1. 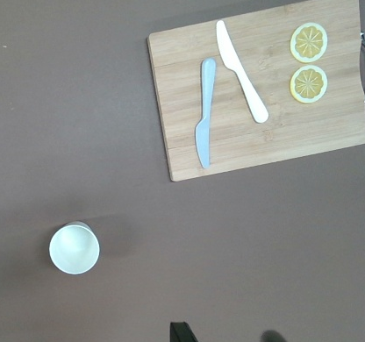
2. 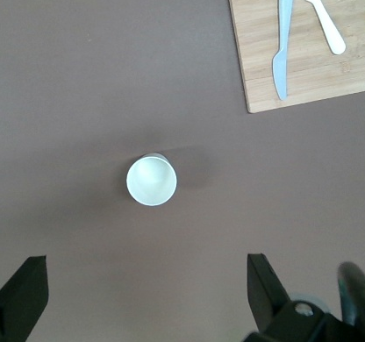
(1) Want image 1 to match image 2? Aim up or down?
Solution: Down
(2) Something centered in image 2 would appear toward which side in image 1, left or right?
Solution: Left
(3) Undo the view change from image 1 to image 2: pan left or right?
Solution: Right
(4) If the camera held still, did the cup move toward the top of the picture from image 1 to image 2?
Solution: Yes
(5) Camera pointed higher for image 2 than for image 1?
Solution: No
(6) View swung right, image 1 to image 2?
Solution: No
